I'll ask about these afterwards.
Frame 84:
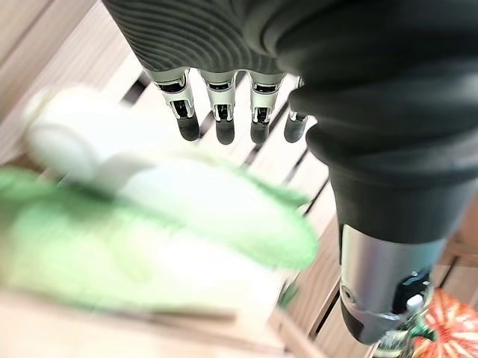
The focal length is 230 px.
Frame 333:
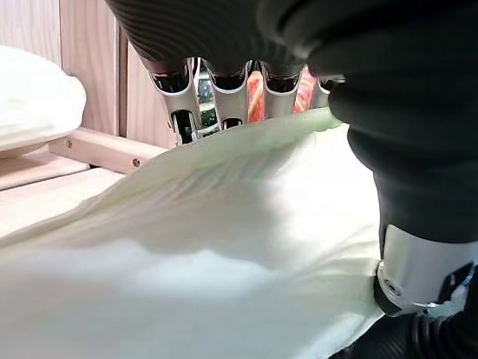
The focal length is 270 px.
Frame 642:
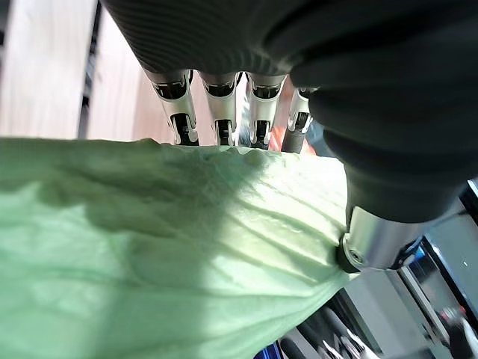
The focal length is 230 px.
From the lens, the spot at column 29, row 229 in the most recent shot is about 8.4 centimeters away.
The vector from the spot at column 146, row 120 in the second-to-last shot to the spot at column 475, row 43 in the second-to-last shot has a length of 29.3 centimeters.
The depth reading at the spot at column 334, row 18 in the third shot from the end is 4.3 centimeters.
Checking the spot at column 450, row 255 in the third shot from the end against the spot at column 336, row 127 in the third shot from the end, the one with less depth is the spot at column 336, row 127 in the third shot from the end.
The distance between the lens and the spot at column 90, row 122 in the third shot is 24.2 centimeters.
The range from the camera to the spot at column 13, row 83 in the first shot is 18.8 centimeters.
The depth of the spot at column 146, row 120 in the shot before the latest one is 30.0 centimeters.
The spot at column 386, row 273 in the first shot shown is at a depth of 6.6 centimeters.
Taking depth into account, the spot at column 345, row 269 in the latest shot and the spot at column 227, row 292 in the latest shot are 5.1 centimeters apart.
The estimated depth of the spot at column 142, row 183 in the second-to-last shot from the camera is 13.0 centimeters.
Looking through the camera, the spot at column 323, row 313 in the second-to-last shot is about 9.6 centimeters away.
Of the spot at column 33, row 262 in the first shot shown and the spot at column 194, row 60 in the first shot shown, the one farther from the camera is the spot at column 33, row 262 in the first shot shown.
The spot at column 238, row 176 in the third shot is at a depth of 11.9 centimeters.
